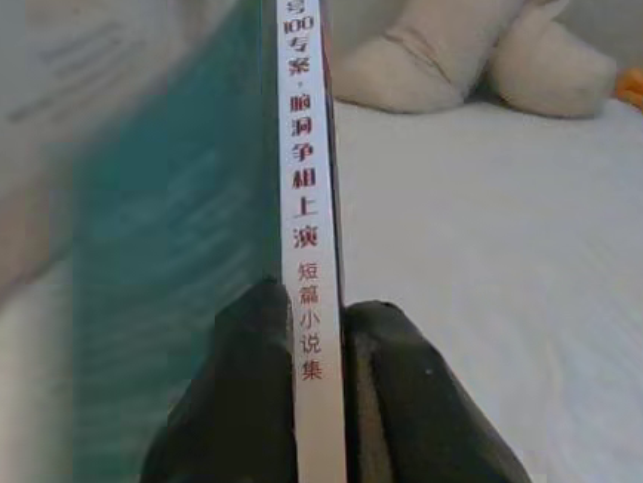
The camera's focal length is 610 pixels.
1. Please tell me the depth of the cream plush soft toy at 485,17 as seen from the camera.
The depth of the cream plush soft toy at 485,17 is 39.7 in.
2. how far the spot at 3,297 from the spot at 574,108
Taking depth into account, the spot at 3,297 and the spot at 574,108 are 35.8 in apart.
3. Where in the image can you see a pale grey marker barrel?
There isn't a pale grey marker barrel in this view.
